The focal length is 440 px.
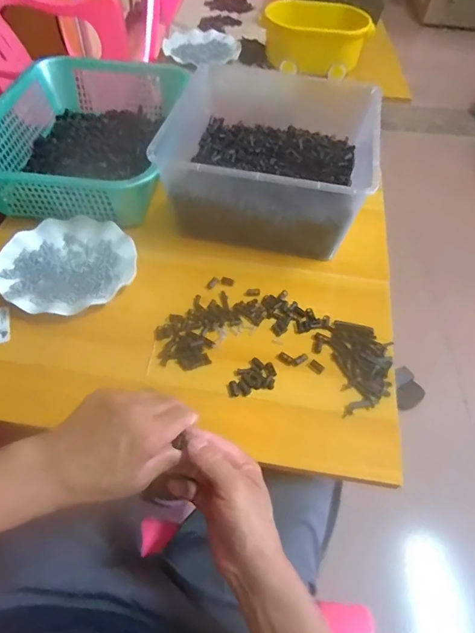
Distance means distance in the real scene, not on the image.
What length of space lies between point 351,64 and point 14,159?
0.763 metres

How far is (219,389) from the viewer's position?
20.37 inches

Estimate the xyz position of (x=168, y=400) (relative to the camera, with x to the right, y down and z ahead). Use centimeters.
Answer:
(-6.1, 7.4, 38.4)

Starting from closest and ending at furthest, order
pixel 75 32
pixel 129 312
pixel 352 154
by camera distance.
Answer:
pixel 129 312
pixel 352 154
pixel 75 32

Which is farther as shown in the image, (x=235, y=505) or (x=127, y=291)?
(x=127, y=291)

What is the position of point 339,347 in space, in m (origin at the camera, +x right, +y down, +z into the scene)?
(0.132, 0.041, 0.561)

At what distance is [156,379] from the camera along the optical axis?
522 millimetres

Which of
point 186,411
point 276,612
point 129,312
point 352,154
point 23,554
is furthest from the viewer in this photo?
point 352,154

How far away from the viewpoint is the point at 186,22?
3.827 ft

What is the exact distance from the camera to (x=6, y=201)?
0.669 metres

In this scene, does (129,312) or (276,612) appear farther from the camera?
(129,312)

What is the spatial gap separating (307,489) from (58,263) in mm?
448

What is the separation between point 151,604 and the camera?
451 mm

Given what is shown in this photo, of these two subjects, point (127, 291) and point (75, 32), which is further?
point (75, 32)

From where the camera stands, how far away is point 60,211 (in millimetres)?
670

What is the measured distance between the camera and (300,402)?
50.9cm

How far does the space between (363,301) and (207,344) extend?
229mm

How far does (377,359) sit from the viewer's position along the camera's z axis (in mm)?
543

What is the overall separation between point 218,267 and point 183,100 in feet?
0.863

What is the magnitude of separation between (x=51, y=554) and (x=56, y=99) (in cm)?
78.6

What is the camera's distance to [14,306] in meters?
0.569

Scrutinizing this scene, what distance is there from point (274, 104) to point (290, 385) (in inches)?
30.81

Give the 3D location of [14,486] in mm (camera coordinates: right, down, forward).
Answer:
(-162, 123, 315)
